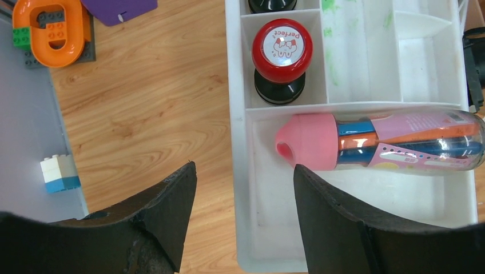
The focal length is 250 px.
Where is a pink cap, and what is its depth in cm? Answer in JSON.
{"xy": [307, 137], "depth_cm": 16.6}
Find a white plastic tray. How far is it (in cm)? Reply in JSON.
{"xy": [388, 65], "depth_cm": 18.1}
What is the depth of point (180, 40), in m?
0.432
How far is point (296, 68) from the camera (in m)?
0.139
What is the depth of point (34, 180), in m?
0.405
